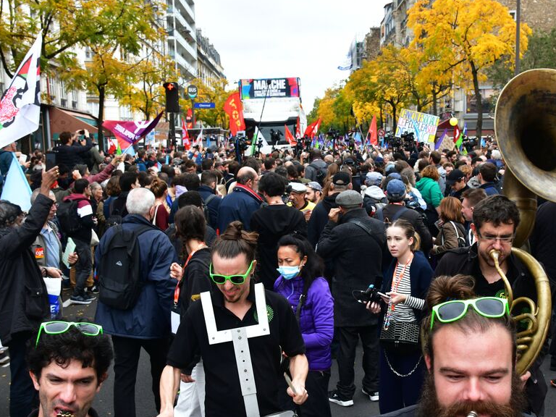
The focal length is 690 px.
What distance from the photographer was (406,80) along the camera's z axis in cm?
4094

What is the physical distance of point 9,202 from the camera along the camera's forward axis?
6502 mm

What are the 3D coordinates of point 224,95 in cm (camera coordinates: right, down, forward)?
(-466, -998, 6228)

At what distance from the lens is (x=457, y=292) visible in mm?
3250

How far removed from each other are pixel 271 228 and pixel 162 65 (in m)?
29.3

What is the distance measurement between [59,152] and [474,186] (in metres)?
7.23

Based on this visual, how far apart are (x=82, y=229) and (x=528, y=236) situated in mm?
7677

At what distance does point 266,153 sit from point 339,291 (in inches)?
732

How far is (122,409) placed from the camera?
5225mm

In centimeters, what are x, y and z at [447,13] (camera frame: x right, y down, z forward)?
(789, -902, 3221)

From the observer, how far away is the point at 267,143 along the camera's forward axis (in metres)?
39.3

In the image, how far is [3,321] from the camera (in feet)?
18.1

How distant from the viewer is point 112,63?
2802 cm

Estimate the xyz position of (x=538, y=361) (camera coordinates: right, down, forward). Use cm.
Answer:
(141, 83, 359)

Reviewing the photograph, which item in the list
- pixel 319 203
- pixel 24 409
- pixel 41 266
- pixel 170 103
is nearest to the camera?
pixel 24 409

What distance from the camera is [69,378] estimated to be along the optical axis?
244 centimetres

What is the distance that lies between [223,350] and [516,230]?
1.77 m

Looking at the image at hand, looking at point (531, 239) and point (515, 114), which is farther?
point (531, 239)

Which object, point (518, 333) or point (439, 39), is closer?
point (518, 333)

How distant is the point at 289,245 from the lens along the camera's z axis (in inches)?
190

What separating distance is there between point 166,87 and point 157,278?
1397cm

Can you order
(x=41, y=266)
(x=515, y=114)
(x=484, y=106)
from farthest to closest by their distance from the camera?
(x=484, y=106), (x=41, y=266), (x=515, y=114)

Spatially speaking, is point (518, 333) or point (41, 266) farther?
point (41, 266)
